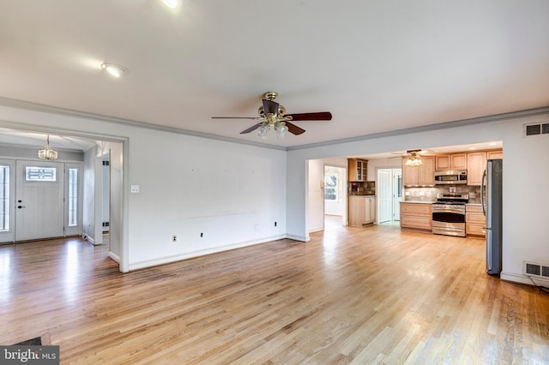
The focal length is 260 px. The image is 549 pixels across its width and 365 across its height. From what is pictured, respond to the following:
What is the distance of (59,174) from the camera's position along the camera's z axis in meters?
6.95

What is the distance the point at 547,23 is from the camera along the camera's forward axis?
1.69 meters

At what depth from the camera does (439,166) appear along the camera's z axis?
24.6 feet

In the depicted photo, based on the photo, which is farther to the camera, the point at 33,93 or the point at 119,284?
the point at 119,284

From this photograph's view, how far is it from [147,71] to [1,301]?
10.9 ft

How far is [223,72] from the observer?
2.42 meters

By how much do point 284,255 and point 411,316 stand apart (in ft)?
8.97

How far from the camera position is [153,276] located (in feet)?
13.0

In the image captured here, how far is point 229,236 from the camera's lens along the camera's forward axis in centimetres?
560

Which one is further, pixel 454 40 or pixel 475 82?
pixel 475 82

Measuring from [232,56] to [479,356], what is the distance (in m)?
3.19

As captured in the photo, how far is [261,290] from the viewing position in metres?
3.40

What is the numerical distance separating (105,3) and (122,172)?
3.19 m

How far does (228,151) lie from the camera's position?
5.57 metres

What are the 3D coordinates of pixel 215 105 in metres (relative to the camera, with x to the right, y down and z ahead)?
(-0.78, -1.02, 3.40)

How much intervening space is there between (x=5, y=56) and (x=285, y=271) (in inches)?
160

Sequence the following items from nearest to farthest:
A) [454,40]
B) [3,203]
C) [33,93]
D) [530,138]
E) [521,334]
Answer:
[454,40] < [521,334] < [33,93] < [530,138] < [3,203]

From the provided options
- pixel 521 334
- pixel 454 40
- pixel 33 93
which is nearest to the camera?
pixel 454 40

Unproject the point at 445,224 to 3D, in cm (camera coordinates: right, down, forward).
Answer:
(476, 116, 712)

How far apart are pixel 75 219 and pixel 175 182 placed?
462 centimetres

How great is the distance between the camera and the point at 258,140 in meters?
5.73

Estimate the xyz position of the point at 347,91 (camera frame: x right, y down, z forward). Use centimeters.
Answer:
(83, -103, 288)

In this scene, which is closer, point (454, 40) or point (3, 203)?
point (454, 40)
